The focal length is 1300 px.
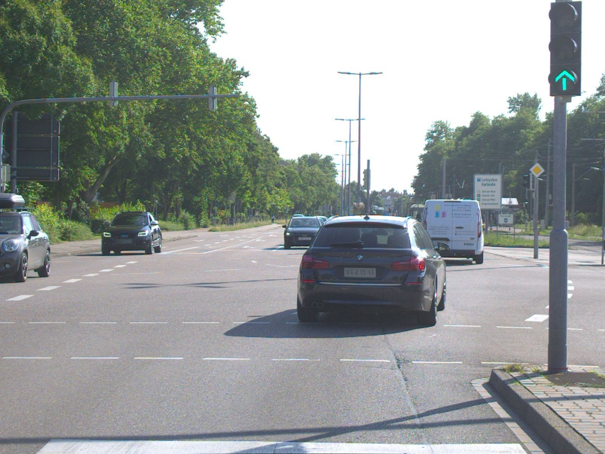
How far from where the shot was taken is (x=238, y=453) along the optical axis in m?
8.12

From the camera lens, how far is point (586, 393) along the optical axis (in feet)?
32.9

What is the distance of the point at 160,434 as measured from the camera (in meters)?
8.74

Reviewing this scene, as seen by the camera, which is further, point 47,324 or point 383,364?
point 47,324

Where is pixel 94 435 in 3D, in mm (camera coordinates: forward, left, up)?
(8676, 1393, -1389)

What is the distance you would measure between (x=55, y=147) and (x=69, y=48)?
18.4ft

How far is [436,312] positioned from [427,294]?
1.49 ft

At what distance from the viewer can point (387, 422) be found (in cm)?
934

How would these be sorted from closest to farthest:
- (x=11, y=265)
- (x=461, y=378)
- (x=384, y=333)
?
(x=461, y=378), (x=384, y=333), (x=11, y=265)

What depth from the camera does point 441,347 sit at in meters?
14.6

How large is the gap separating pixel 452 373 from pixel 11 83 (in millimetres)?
34450

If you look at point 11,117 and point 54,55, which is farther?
point 54,55

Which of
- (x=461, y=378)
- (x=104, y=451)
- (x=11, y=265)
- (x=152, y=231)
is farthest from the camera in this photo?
(x=152, y=231)

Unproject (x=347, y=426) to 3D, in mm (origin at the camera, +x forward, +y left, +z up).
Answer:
(9107, -315, -1394)

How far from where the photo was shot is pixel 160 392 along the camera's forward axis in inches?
427

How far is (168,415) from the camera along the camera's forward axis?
375 inches

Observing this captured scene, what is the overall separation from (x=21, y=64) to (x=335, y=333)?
41.0 m

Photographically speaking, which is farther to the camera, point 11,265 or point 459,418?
point 11,265

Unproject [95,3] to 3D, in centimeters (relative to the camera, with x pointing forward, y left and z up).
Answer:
(5443, 872, 935)

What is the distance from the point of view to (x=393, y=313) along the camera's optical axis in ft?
56.0

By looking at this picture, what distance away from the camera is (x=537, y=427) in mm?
9264

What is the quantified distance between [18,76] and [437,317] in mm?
35640

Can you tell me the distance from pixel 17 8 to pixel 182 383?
37.3 meters
